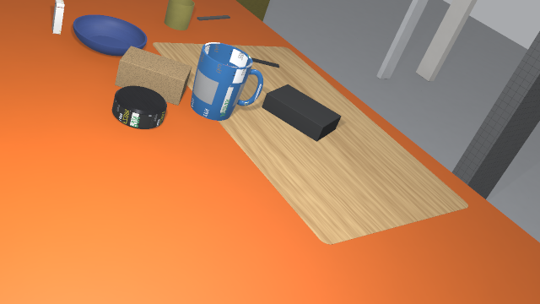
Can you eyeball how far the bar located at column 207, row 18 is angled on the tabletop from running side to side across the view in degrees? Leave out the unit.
48

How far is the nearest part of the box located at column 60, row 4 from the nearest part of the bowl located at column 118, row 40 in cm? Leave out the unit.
2.1

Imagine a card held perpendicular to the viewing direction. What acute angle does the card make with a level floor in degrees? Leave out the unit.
59

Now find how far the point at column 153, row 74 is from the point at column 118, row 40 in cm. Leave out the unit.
20.5

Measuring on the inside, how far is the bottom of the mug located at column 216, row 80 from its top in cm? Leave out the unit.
10.9

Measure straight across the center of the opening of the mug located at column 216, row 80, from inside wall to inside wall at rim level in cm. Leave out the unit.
8.3

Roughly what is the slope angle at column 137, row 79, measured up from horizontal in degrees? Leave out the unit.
90

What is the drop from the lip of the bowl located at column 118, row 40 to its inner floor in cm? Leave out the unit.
3.0

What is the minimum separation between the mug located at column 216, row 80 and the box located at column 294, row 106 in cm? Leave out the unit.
5.5

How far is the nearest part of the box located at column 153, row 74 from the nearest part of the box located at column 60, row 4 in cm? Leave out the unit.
15.6

